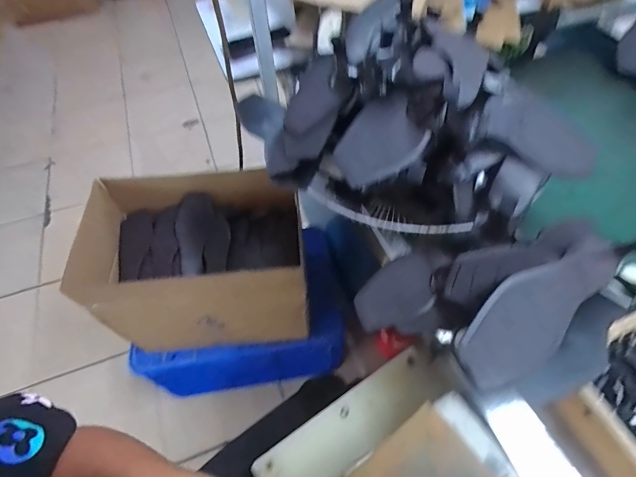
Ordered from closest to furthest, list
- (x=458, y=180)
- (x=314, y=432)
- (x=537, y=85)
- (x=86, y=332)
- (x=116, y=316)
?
(x=458, y=180), (x=314, y=432), (x=116, y=316), (x=537, y=85), (x=86, y=332)

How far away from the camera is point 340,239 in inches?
44.60

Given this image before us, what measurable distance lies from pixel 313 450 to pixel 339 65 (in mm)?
535

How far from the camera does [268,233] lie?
0.876 m

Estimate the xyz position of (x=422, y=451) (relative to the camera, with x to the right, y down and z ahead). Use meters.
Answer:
(0.104, 0.213, 0.350)

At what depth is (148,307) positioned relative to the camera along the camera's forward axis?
72.8 centimetres

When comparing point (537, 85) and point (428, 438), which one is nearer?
point (428, 438)

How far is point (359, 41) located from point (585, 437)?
0.540 meters

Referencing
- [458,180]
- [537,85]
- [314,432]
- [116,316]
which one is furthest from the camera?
[537,85]

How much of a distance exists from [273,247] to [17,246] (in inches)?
56.45

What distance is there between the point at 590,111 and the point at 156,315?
1.179m

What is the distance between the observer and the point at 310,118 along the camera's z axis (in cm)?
47.8

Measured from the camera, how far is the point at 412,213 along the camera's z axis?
51.6 centimetres

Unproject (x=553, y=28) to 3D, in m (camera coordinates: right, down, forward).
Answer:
(0.587, -0.524, 0.876)

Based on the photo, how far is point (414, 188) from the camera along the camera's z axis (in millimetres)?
501

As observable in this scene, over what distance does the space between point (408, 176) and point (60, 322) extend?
1.606 metres

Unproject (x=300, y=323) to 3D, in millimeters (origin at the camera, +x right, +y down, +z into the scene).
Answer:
(-44, 211, 870)

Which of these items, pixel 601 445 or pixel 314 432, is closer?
pixel 601 445

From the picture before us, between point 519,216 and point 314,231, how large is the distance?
0.761 meters

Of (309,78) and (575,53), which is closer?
(309,78)

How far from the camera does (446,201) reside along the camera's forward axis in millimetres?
489

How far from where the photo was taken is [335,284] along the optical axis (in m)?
1.134

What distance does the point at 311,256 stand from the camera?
3.687ft
